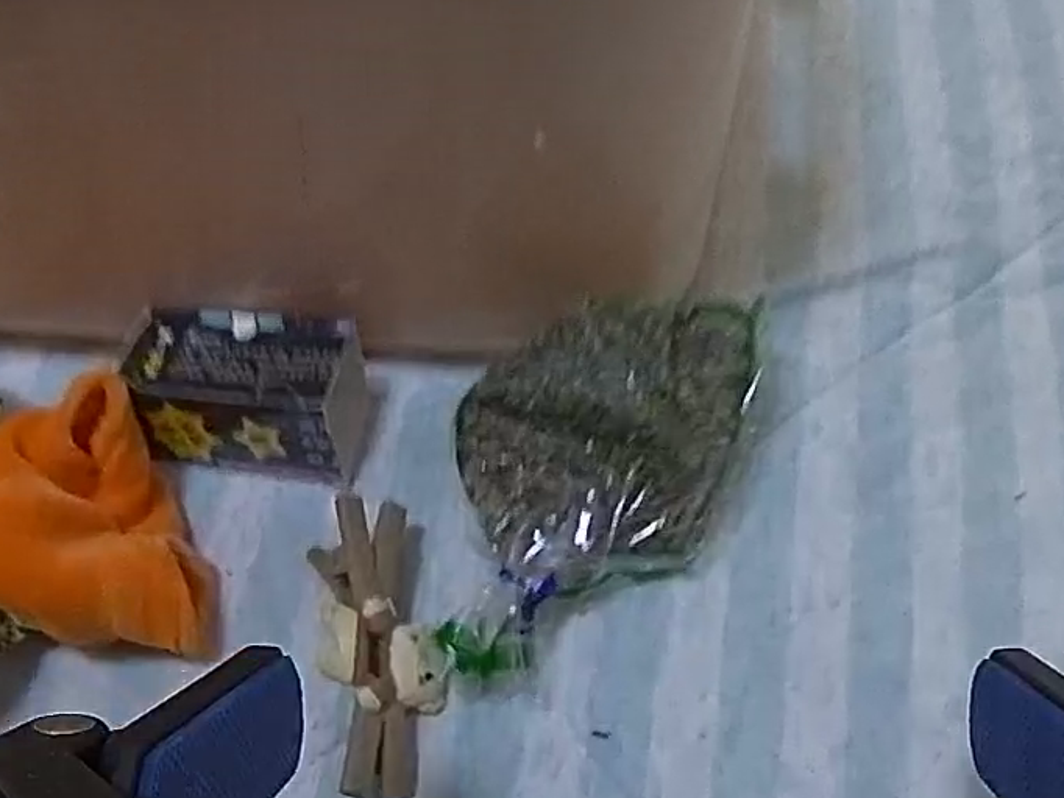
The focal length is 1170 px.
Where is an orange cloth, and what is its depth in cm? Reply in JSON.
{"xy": [83, 518], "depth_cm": 19.9}
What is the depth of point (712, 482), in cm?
22.3
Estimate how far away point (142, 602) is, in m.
0.199
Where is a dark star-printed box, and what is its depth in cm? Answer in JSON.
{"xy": [253, 391], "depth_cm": 22.1}
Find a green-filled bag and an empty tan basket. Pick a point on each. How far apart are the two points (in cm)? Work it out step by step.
Green-filled bag: pixel (612, 454), depth ≈ 21.9 cm
Empty tan basket: pixel (159, 125), depth ≈ 19.5 cm
Difference in the image plane ≈ 10.2 cm
Depth difference = 21.9 − 19.5 = 2.4 cm
Distance = √(difference in the image plane² + depth difference²) = √(10.2² + 2.4²) = 10.5 cm
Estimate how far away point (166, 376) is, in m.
0.223
